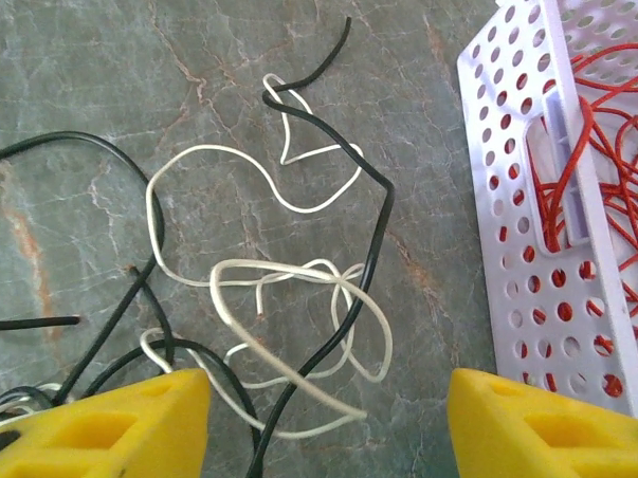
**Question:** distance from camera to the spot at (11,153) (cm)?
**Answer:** 17.2

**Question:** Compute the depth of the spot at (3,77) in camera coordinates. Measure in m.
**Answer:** 0.180

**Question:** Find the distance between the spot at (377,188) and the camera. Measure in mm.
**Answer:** 226

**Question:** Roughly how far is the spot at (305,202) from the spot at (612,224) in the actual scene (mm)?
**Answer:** 216

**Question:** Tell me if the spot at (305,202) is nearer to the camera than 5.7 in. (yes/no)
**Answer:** no

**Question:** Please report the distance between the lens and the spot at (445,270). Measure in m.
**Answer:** 0.226

